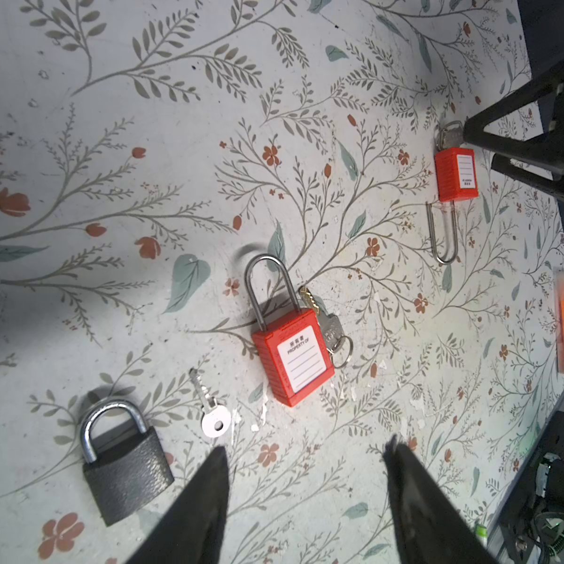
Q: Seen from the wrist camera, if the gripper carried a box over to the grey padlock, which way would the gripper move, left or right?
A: left
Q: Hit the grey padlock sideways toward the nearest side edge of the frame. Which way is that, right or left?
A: left
